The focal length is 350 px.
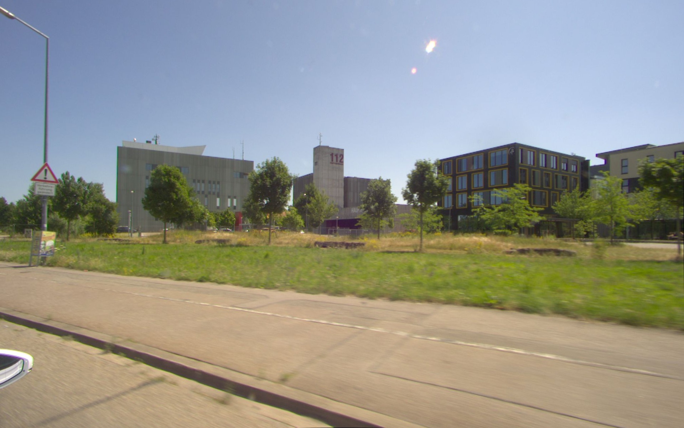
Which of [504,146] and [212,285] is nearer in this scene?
[212,285]

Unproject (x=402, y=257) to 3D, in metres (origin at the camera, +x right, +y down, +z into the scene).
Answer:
(2.97, 1.74, 17.20)

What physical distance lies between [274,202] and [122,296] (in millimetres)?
19534

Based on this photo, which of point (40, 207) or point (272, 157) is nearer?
point (272, 157)

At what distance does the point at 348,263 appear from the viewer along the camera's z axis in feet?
42.0

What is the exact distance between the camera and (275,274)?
9.38 metres

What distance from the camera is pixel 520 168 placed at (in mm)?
60503

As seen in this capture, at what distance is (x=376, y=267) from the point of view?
11.8 meters

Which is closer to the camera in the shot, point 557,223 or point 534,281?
point 534,281

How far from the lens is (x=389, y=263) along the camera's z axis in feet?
42.4

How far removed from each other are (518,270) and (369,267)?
15.7 feet

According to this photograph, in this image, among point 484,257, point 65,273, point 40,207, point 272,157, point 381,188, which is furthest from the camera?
point 40,207

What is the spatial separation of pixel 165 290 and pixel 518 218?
36097mm

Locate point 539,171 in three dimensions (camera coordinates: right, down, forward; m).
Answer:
(35.95, -8.61, 63.65)

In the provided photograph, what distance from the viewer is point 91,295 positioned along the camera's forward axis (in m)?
7.25

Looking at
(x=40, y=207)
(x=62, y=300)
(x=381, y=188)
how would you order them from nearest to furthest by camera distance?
1. (x=62, y=300)
2. (x=381, y=188)
3. (x=40, y=207)

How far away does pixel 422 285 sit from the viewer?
796cm

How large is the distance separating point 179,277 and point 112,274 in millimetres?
2770

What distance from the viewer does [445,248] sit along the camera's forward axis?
24356 mm

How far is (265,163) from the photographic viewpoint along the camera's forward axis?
2759 centimetres

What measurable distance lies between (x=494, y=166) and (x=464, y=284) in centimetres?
6235

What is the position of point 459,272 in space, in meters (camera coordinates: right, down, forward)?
(3.42, 1.45, 10.21)

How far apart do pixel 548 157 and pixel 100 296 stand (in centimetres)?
7348
